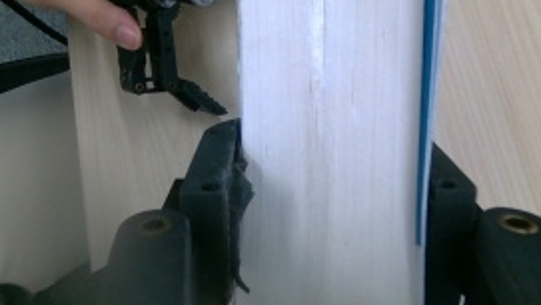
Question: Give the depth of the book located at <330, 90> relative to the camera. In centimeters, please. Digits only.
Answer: 7.9

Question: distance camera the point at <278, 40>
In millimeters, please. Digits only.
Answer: 82

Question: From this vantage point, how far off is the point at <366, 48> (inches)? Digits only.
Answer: 3.0

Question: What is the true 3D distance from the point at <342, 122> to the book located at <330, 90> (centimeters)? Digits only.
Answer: 0.6

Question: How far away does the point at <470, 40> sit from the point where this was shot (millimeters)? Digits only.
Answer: 340

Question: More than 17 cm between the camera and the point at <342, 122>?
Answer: no

